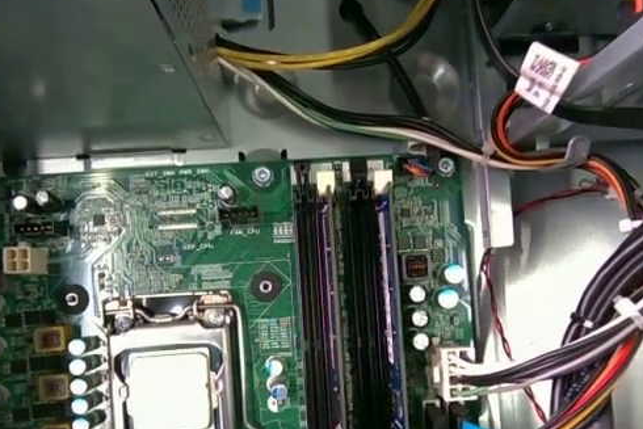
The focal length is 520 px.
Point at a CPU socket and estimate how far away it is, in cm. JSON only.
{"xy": [172, 345], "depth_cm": 19.7}
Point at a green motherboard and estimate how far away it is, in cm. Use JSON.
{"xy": [36, 274], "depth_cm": 20.0}
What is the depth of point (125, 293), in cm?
20.2
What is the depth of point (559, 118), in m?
0.150
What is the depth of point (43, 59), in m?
0.130
